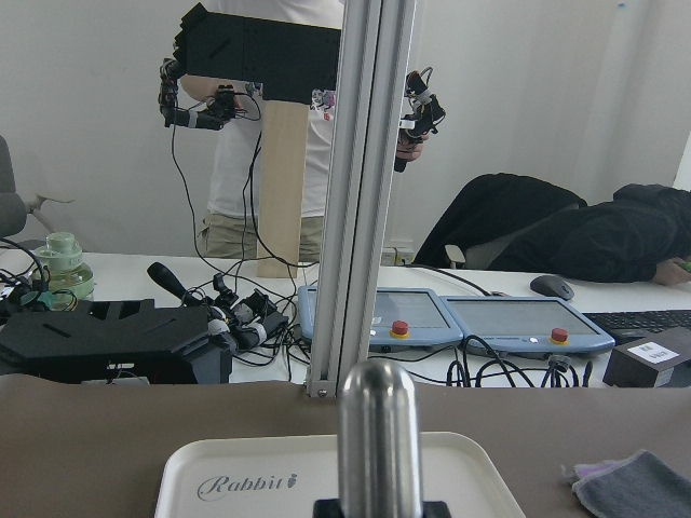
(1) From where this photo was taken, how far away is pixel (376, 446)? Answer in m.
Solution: 0.114 m
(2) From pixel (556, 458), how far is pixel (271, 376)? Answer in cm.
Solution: 44.1 cm
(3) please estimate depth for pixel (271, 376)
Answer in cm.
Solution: 80.5 cm
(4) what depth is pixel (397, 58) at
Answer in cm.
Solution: 46.6 cm
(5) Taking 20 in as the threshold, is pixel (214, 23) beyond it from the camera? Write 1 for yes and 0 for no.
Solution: 1
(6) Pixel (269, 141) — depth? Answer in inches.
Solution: 42.3 in
